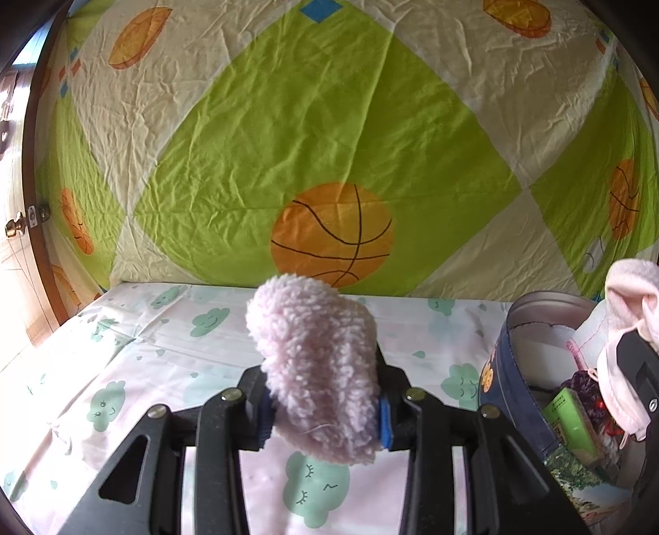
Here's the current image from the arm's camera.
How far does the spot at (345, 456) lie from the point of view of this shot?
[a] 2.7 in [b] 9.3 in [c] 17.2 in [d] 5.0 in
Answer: a
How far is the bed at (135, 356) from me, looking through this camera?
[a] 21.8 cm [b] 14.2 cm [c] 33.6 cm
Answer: a
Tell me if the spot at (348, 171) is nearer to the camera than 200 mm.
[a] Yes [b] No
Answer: b
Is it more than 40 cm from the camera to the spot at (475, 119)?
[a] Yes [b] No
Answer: b
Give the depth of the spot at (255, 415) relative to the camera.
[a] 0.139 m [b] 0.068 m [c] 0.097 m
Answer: b
